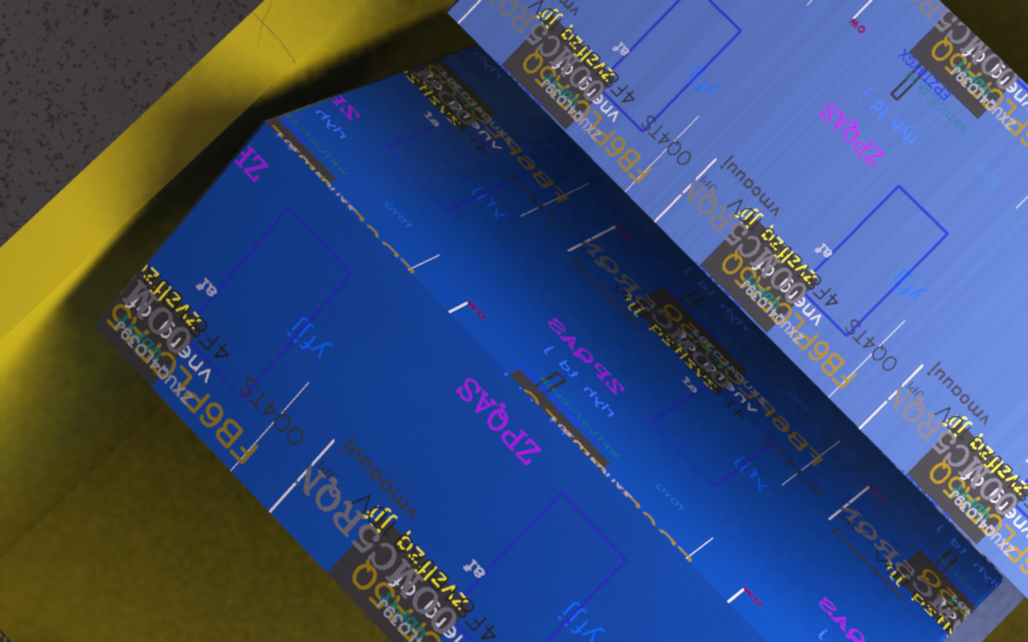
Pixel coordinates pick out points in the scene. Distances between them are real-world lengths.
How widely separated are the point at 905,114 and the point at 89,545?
12.91 inches

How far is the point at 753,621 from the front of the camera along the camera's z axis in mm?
690

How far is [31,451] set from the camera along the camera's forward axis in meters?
0.849

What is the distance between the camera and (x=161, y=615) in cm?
93.4

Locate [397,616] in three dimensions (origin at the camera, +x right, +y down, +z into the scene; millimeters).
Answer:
(-23, 58, 718)

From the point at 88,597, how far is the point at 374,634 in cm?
7.3

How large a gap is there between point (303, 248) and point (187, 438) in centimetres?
23.9

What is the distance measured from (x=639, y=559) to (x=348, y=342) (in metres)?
0.071

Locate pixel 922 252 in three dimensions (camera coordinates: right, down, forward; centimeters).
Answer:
(7.5, -1.3, 67.5)

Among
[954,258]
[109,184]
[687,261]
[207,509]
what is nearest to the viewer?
[954,258]

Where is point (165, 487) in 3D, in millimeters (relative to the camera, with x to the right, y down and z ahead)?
(-89, 42, 938)

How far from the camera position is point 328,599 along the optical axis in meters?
0.934

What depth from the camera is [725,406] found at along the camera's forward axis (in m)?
0.747

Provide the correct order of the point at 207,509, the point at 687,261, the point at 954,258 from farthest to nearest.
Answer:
the point at 207,509 > the point at 687,261 > the point at 954,258

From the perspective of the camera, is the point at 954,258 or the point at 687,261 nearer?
the point at 954,258

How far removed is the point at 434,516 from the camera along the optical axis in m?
0.710

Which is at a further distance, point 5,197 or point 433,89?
point 5,197

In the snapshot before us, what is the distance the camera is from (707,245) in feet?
2.252

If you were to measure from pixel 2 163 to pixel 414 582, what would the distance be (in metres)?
0.278

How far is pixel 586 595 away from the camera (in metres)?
0.700

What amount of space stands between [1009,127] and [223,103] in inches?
6.24

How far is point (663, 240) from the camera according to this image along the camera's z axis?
78.5cm
